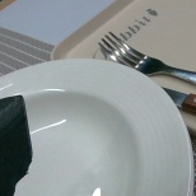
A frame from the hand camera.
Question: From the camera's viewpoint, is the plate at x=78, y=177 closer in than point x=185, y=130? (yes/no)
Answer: no

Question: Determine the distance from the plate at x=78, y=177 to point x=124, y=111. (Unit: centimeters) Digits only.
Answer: 5.4

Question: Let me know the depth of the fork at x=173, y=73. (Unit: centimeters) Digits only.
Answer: 22.5

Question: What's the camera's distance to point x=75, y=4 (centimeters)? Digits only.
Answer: 40.1

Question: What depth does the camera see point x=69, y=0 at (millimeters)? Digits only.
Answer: 417

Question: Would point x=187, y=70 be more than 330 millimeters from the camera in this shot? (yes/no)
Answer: no

